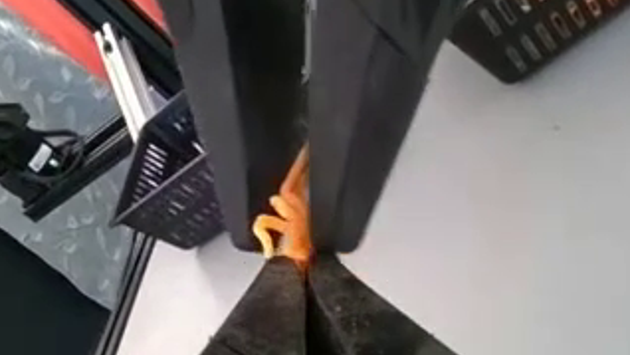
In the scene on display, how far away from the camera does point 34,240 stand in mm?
2135

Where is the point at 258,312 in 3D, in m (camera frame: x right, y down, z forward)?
(-0.007, 0.016, 0.078)

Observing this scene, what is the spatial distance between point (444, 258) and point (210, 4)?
177 millimetres

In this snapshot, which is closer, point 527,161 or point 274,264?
point 274,264

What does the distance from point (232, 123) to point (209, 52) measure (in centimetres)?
1.3

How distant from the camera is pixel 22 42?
2.44m

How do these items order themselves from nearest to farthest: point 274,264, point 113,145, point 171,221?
point 274,264 < point 171,221 < point 113,145

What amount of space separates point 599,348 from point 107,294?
2269 mm

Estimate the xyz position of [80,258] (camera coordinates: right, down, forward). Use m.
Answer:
(-0.846, 0.293, 2.231)

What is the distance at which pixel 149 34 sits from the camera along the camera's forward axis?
52.3 cm

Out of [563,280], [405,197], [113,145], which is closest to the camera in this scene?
[563,280]

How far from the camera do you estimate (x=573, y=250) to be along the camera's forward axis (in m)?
0.22

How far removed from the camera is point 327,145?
9.9 cm

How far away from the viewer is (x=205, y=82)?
0.355ft

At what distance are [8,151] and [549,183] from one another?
22.94 inches

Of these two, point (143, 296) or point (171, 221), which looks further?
point (143, 296)

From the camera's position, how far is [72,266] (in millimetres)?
2202

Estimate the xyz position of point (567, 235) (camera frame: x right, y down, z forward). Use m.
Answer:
(0.084, 0.019, 0.227)

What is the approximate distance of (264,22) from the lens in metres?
0.11

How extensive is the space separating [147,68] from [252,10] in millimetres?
451

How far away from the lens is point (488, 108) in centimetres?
29.7

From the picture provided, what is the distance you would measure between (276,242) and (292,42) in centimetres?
4.0

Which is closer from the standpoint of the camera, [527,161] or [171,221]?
[527,161]
